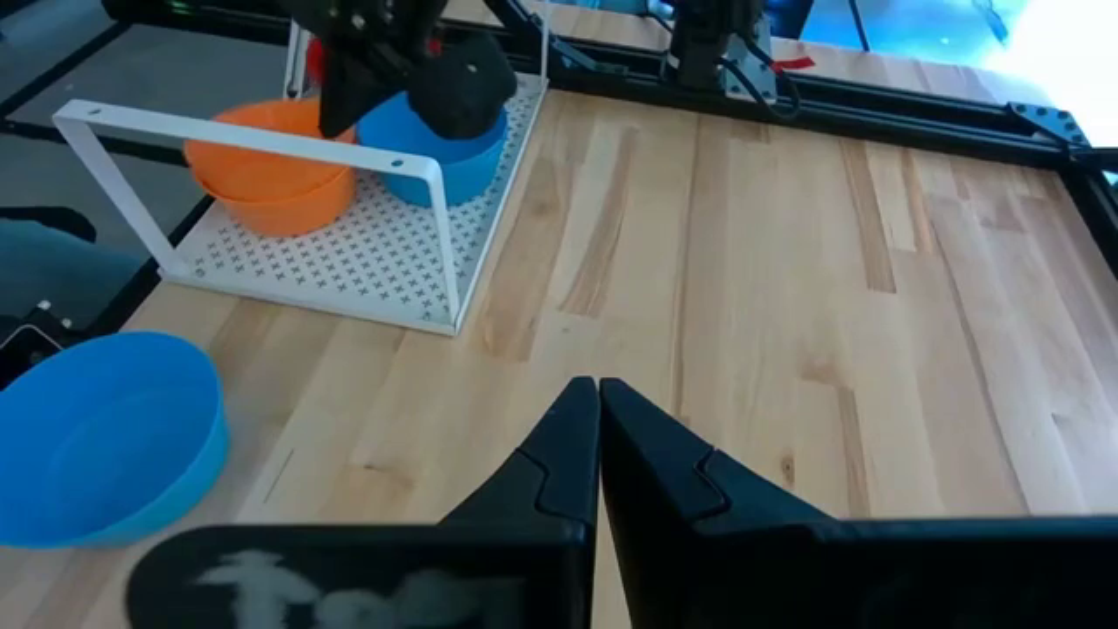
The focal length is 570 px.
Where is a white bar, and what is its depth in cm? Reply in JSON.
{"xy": [75, 130], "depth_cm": 30.8}
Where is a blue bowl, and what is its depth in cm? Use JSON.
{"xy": [114, 444], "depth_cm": 32.8}
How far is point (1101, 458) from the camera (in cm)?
36.2
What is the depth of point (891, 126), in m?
0.551
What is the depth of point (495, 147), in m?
0.434
